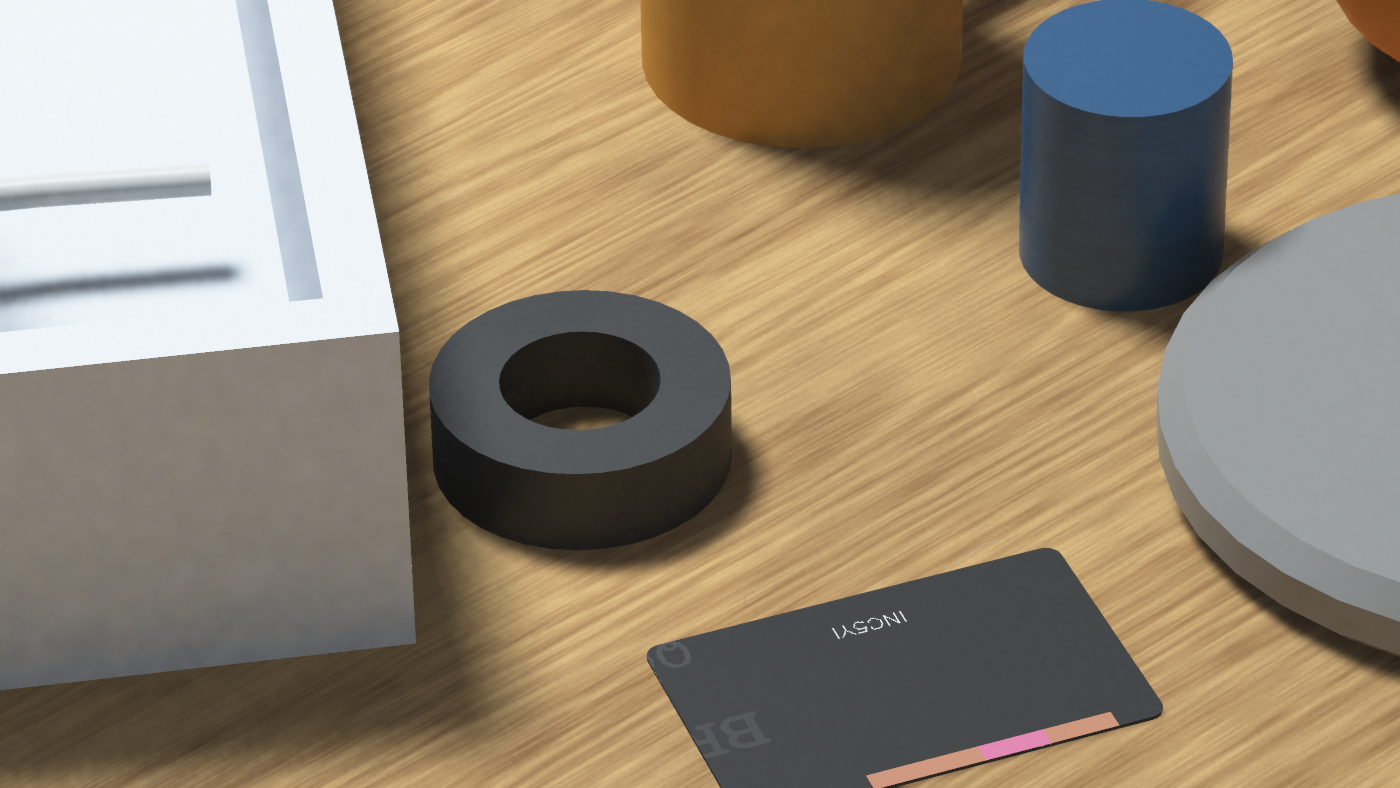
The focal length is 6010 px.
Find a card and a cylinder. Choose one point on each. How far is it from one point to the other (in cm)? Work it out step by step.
Card: pixel (906, 680), depth ≈ 114.2 cm
Cylinder: pixel (1124, 154), depth ≈ 121.0 cm
Offset across the image ≈ 11.3 cm
Depth offset = 121.0 − 114.2 = 6.8 cm
Total distance = √(offset across the image² + depth offset²) = √(11.3² + 6.8²) = 13.2 cm
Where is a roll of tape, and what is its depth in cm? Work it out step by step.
Location: (589, 467)
Edges: (431, 423), (731, 416)
Apparent size = √((731 − 431)² + (423 − 416)²) = 300 px
Real size ≈ 5.9 cm
Distance = focal length × real size ÷ apparent size = 6010 × 5.9 ÷ 300 = 118.2 cm
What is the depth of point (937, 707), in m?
1.135
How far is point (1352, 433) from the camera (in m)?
1.172
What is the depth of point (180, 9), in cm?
132.2
